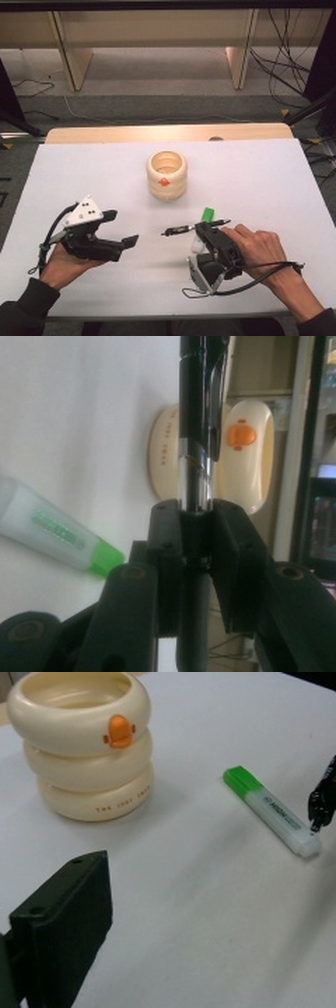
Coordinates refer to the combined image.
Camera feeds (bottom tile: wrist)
* **farthest of the holder at (77, 740) and the highlighter at (271, 810):** highlighter
* **the highlighter at (271, 810) span across (m):** 0.024
